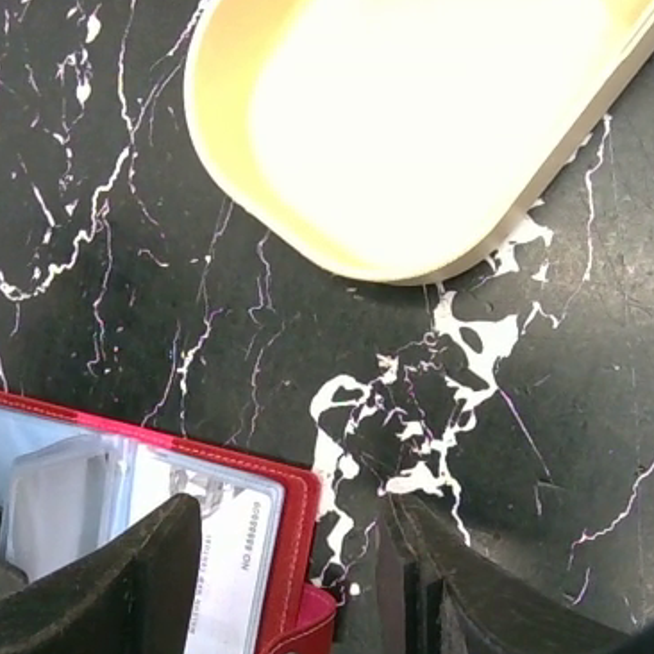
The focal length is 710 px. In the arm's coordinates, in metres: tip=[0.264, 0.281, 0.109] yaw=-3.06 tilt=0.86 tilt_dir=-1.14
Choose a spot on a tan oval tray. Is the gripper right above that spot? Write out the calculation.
Tan oval tray: at (388, 125)
Spot straight below the gripper: (393, 453)
Offset right in the image ≈ 0.000 m
Offset up in the image ≈ 0.104 m
Image right, in the arm's axes = (cos(yaw), sin(yaw)) = (cos(-3.06), sin(-3.06)) = (-0.997, -0.082)
Image up, in the arm's axes = (-sin(yaw), cos(yaw)) = (0.082, -0.997)
Move = offset right * image right + offset up * image up = 0.000 * (-0.997, -0.082) + 0.104 * (0.082, -0.997) = (0.009, -0.104) m
New position = tip + move = (0.264, 0.281) + (0.009, -0.104) = (0.273, 0.177) m
Distance to move = sqrt(0.009^2 + (-0.104)^2) = 0.104 m
Lined up (within 0.02 m)? 0.104 >= 0.02, so no
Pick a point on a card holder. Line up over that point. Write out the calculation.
Card holder: at (47, 433)
Spot straight below the gripper: (393, 453)
Offset right in the image ≈ -0.132 m
Offset up in the image ≈ 0.003 m
Image right, in the arm's axes = (cos(yaw), sin(yaw)) = (cos(-3.06), sin(-3.06)) = (-0.997, -0.082)
Image up, in the arm's axes = (-sin(yaw), cos(yaw)) = (0.082, -0.997)
Move = offset right * image right + offset up * image up = -0.132 * (-0.997, -0.082) + 0.003 * (0.082, -0.997) = (0.132, 0.008) m
New position = tip + move = (0.264, 0.281) + (0.132, 0.008) = (0.396, 0.289) m
Distance to move = sqrt(0.132^2 + 0.008^2) = 0.132 m
Lined up before moving (within 0.02 m)? 0.132 >= 0.02, so no
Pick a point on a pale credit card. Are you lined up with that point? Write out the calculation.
Pale credit card: at (242, 504)
Spot straight below the gripper: (393, 453)
Offset right in the image ≈ -0.050 m
Offset up in the image ≈ -0.019 m
Image right, in the arm's axes = (cos(yaw), sin(yaw)) = (cos(-3.06), sin(-3.06)) = (-0.997, -0.082)
Image up, in the arm's axes = (-sin(yaw), cos(yaw)) = (0.082, -0.997)
Move = offset right * image right + offset up * image up = -0.050 * (-0.997, -0.082) + (-0.019) * (0.082, -0.997) = (0.048, 0.023) m
New position = tip + move = (0.264, 0.281) + (0.048, 0.023) = (0.312, 0.304) m
Distance to move = sqrt(0.048^2 + 0.023^2) = 0.053 m
Lined up (within 0.02 m)? 0.053 >= 0.02, so no
